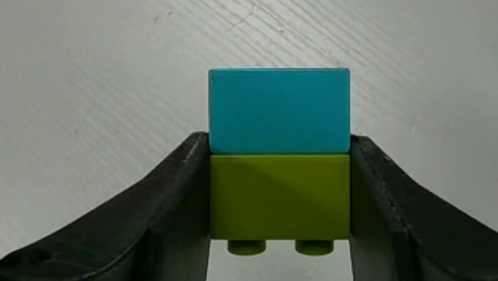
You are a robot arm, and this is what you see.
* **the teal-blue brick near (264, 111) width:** 0.7 inches
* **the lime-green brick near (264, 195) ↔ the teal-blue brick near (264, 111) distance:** 0.7 inches
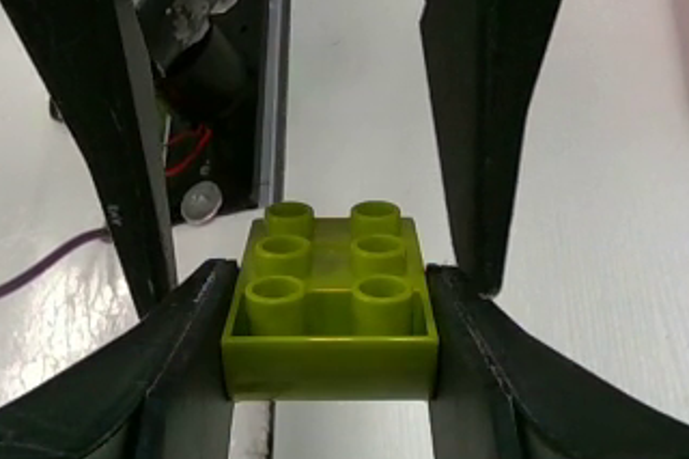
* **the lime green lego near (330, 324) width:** 1.2 inches
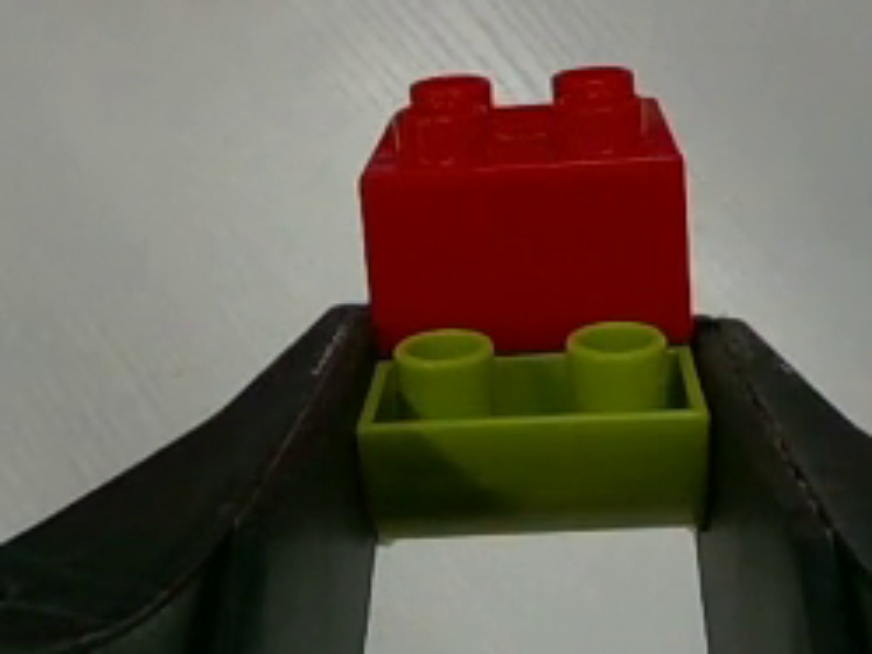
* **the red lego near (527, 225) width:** 1.2 inches
